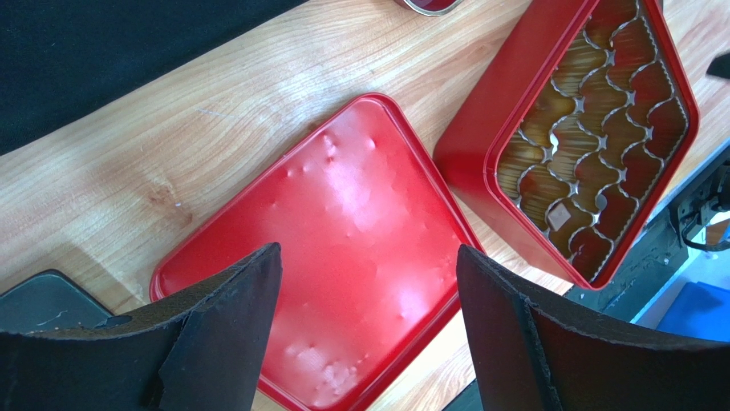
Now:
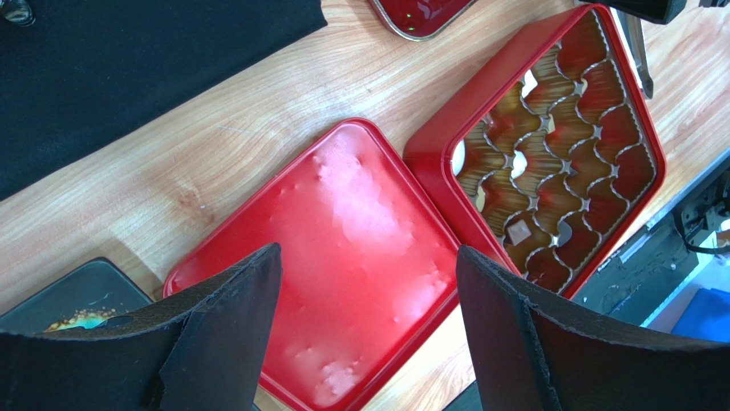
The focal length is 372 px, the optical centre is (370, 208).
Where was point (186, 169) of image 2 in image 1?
[158, 160]
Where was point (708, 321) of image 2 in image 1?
[694, 315]
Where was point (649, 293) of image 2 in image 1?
[642, 288]
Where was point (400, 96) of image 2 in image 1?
[406, 79]
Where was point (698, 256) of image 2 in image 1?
[688, 250]
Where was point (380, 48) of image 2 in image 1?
[386, 22]
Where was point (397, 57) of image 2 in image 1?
[404, 33]
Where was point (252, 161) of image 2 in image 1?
[237, 151]
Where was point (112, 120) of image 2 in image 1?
[60, 99]
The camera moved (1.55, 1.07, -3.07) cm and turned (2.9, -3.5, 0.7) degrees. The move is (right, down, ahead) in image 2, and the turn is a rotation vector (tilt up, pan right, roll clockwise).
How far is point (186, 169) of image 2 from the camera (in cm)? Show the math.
Match in image 1: (158, 160)
Lens distortion: small
Without the rotation = (158, 160) rotated by (-2.9, 3.5, -0.7) degrees = (188, 183)
Parallax in y = 183 - 169 = 14 px
Pixels from centre = 183 - 208 = -25 px
Depth = (focal length * move down - pixels from centre * move ahead) / parallax = (372 * 1.07 - (-25) * (-3.07)) / 14 = (398.04 - 76.75) / 14 = 321.29 / 14 = 22.9 cm
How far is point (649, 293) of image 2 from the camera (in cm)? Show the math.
Match in image 1: (642, 288)
Lens distortion: small
Without the rotation = (642, 288) rotated by (-2.9, 3.5, -0.7) degrees = (683, 309)
Parallax in x = 683 - 649 = 34 px
Pixels from centre = 683 - 370 = 313 px
Depth = (focal length * move right - pixels from centre * move ahead) / parallax = (372 * 1.55 - 313 * (-3.07)) / 34 = (576.6 - (-960.91)) / 34 = 1537.51 / 34 = 45.2 cm
